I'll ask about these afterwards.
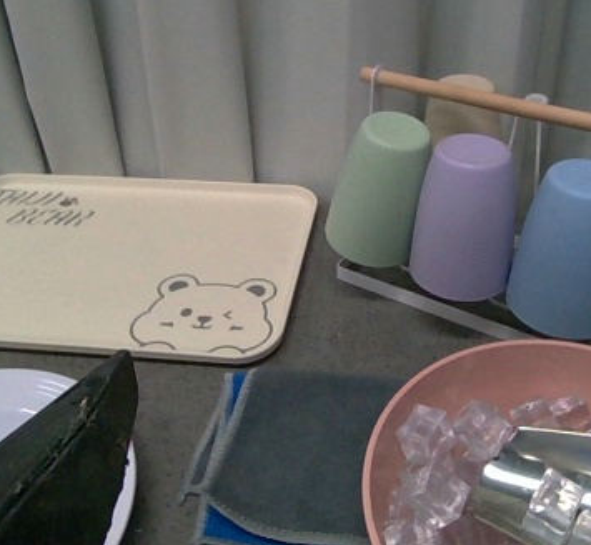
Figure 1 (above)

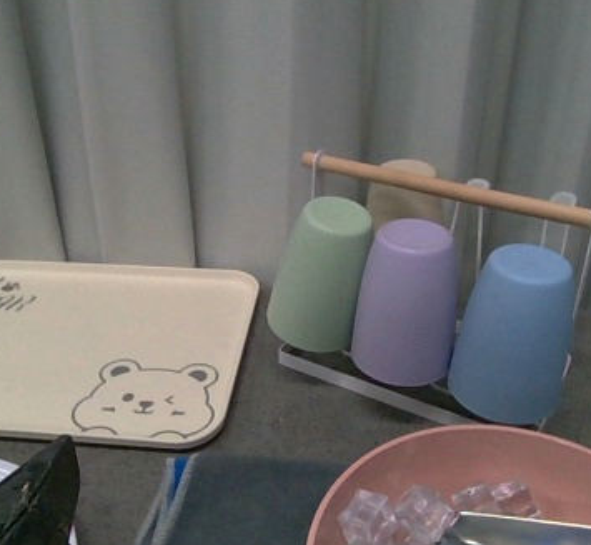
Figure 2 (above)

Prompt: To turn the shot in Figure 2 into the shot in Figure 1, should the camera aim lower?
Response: yes

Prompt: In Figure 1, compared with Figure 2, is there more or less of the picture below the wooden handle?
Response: more

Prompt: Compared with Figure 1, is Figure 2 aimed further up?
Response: yes

